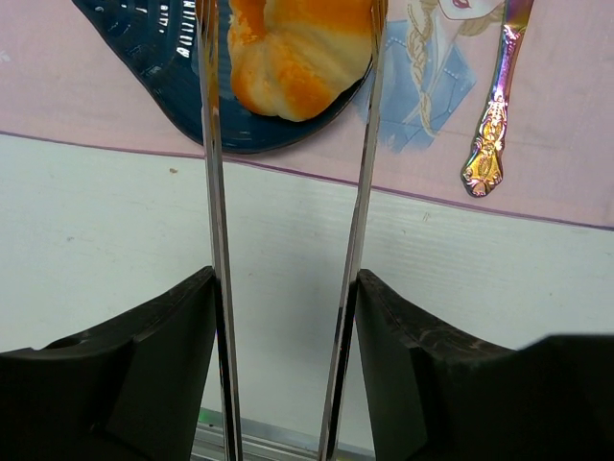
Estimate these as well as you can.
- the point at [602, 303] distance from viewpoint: 0.263 m
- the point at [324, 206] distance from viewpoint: 0.286 m
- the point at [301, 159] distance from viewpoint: 0.281 m
